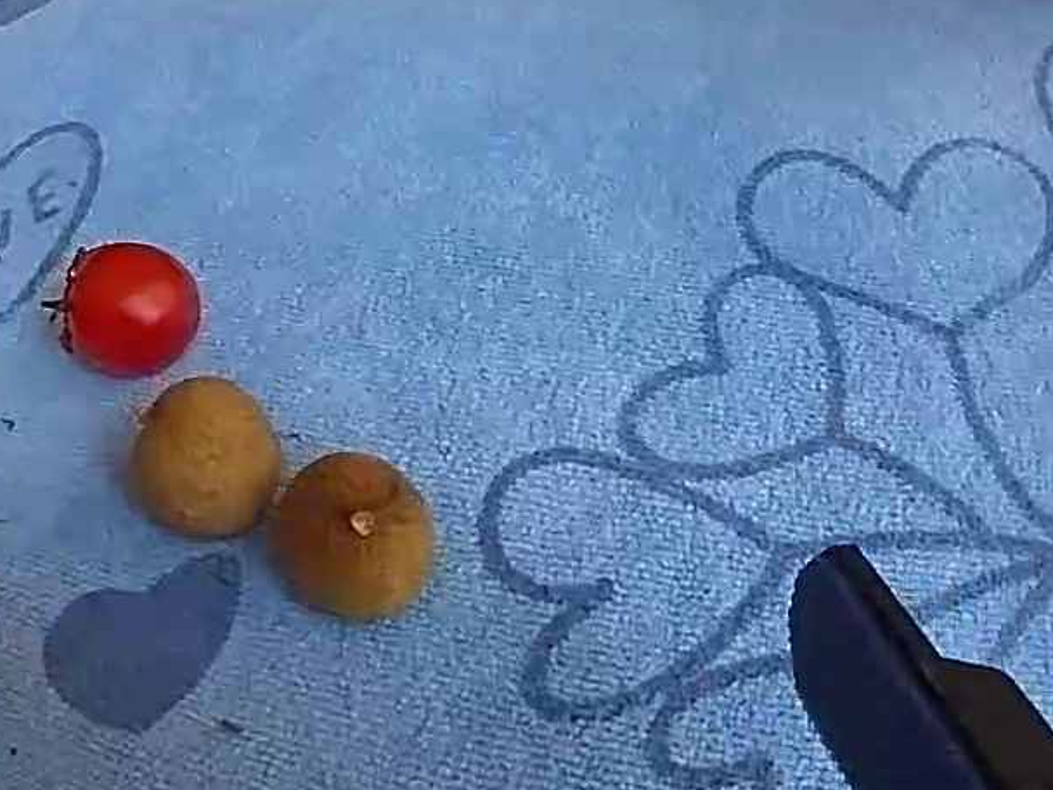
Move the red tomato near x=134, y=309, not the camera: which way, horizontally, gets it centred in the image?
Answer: right
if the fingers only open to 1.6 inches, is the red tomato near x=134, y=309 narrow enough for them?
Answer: Yes
